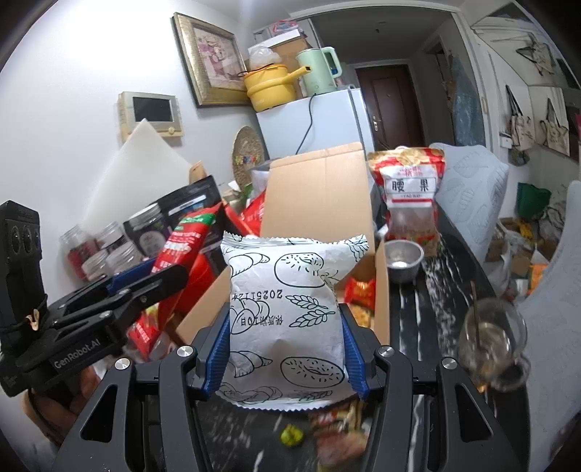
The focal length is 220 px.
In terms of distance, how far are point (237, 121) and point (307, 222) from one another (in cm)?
78.9

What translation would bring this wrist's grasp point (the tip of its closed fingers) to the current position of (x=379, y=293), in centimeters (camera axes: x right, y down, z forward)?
(11.8, 2.1, 13.3)

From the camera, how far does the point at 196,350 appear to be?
0.075 meters

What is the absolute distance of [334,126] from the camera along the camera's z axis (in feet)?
2.855

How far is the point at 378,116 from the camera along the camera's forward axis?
115.55 inches

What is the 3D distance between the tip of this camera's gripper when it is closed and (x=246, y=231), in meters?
0.352

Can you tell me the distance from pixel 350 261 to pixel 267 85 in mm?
1003

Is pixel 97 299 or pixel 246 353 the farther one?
pixel 97 299

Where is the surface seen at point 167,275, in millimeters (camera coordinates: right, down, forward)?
(-78, 18, 133)

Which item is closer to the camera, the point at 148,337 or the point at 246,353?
the point at 246,353

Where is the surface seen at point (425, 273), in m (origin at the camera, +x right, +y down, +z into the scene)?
(0.283, 0.052, 0.390)

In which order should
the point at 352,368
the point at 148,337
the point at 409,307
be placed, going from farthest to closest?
1. the point at 409,307
2. the point at 148,337
3. the point at 352,368

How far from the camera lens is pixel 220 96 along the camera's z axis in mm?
736

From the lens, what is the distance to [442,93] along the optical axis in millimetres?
1819

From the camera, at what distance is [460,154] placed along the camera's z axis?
0.532m

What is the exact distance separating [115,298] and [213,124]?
872 millimetres

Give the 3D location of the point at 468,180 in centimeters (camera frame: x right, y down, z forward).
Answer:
(54.9, -20.1, 48.2)

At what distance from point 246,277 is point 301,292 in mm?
27

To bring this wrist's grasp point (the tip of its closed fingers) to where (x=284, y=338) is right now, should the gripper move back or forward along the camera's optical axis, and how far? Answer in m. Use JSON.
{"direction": "back", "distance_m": 0.045}

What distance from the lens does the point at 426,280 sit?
14.72 inches

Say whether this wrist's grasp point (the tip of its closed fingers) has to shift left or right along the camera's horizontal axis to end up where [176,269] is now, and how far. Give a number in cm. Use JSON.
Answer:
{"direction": "left", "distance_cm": 7.5}

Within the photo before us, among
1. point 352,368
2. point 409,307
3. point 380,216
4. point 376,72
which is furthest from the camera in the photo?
point 376,72

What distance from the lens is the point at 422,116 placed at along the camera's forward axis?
2.533 metres

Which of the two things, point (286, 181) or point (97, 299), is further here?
point (286, 181)

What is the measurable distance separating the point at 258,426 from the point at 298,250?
0.898 feet

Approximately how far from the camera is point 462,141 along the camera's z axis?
1.308 m

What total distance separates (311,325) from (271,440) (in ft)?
0.816
